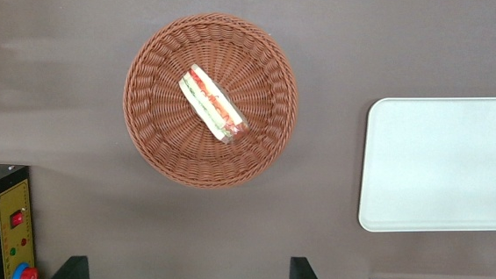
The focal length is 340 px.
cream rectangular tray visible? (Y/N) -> Y.
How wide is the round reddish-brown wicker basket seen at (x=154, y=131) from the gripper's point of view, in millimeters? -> Approximately 289 mm.
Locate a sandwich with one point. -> (x=213, y=103)
